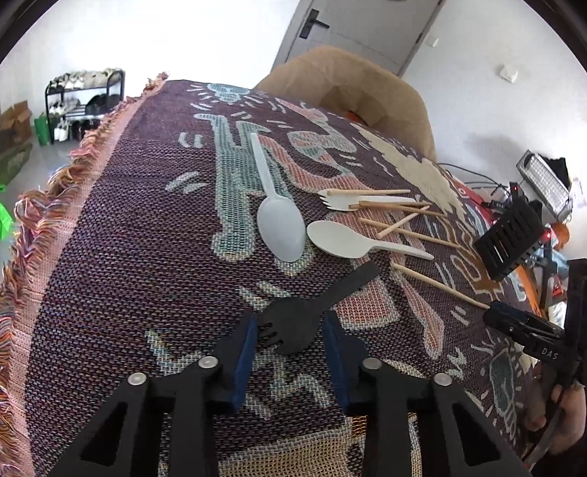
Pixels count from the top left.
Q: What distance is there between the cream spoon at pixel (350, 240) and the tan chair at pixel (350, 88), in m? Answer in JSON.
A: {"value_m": 0.620}
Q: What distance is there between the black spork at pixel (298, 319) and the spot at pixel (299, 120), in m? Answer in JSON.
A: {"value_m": 0.310}
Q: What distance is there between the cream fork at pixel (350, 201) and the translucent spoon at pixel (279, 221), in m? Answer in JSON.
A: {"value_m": 0.083}
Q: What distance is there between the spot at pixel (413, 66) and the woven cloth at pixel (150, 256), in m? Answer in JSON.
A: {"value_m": 1.906}
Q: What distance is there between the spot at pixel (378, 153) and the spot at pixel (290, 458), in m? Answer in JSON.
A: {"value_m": 0.417}
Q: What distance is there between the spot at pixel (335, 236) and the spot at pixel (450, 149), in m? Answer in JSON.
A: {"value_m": 1.237}
